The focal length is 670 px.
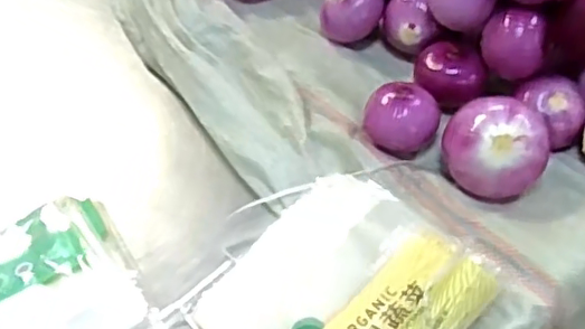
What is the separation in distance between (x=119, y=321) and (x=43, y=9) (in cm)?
58.4

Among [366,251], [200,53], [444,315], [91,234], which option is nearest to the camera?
[444,315]

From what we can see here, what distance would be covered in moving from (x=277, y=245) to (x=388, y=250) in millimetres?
110

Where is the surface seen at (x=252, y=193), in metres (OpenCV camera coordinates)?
(-0.042, 0.030, 0.702)

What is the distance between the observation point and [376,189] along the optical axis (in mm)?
671

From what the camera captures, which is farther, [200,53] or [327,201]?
[200,53]

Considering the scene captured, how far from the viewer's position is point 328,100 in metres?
0.776

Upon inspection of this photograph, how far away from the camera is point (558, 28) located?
0.698 metres

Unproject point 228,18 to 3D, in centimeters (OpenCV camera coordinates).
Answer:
(-7.9, -18.1, 83.0)

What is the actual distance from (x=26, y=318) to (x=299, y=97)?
0.357 metres

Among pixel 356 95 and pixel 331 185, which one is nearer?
pixel 331 185

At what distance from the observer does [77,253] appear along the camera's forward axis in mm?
676

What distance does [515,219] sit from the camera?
0.639 m

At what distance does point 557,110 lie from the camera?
695mm

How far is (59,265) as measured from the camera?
66.5 centimetres

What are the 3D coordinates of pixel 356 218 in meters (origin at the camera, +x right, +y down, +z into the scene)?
(0.063, 0.054, 0.655)

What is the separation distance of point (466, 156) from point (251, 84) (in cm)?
26.4

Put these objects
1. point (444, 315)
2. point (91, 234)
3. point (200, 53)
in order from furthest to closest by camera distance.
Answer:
point (200, 53)
point (91, 234)
point (444, 315)

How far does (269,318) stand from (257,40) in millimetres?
352

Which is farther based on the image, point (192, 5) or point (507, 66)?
point (192, 5)

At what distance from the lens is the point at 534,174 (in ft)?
2.152

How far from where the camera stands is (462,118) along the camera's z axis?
0.670 meters

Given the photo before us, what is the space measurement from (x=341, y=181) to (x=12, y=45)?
56.0 centimetres
